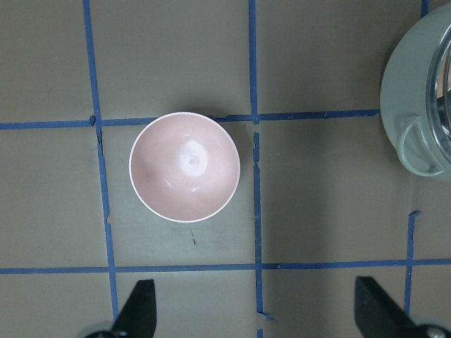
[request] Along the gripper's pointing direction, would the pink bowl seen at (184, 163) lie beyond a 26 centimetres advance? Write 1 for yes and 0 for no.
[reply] 1
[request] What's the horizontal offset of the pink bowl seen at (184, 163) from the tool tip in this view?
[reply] left: 7.8 centimetres
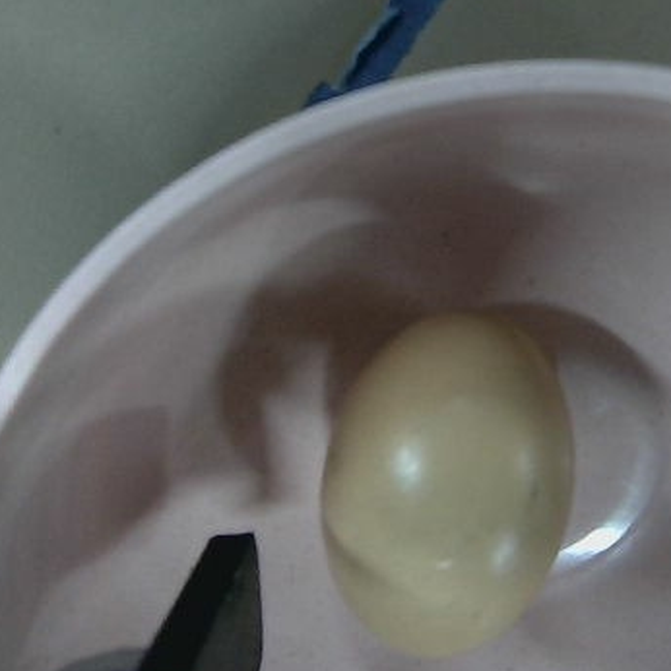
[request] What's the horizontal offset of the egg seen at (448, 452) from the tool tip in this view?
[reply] left: 1.4 centimetres
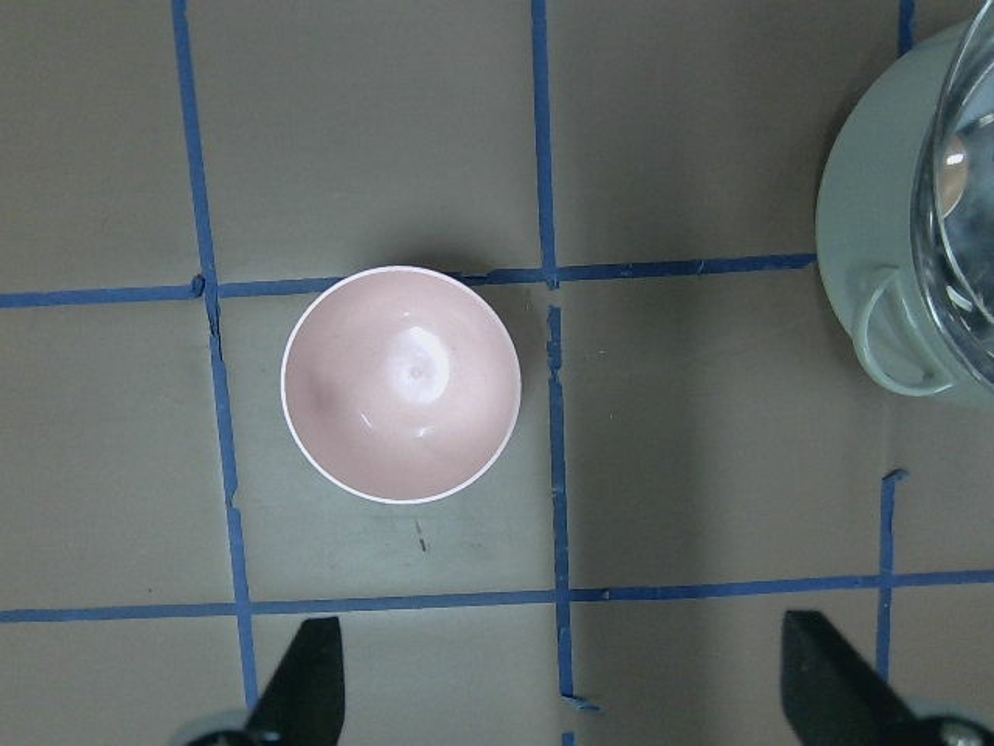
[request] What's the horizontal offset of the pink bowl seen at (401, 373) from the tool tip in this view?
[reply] left: 8.3 centimetres
